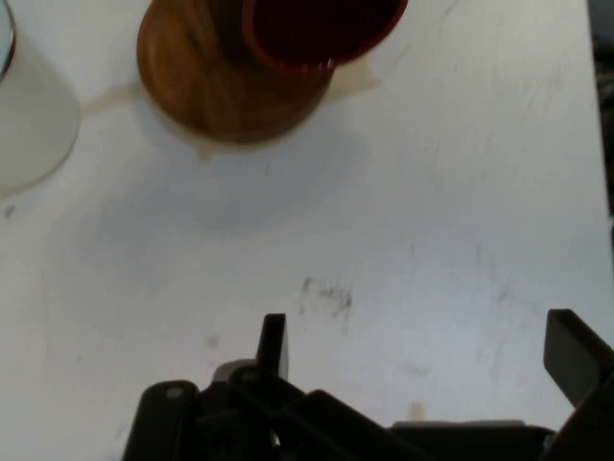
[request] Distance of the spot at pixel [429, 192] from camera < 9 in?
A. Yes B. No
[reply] B. No
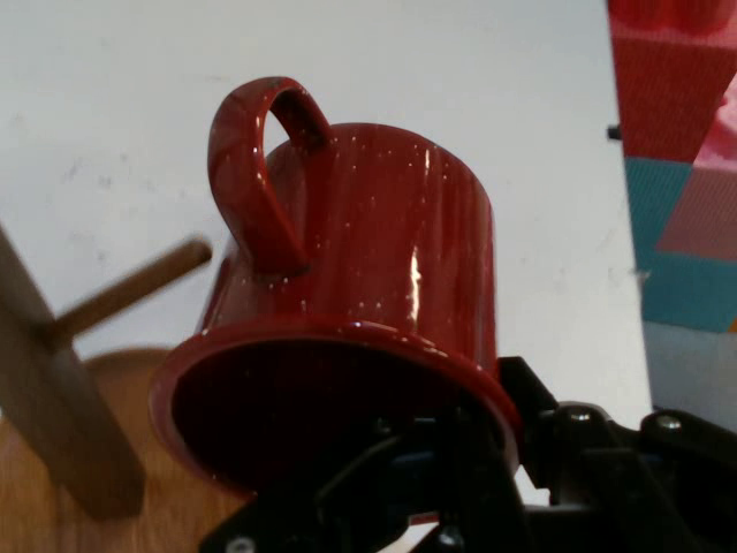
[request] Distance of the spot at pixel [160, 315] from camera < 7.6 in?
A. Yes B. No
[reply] B. No
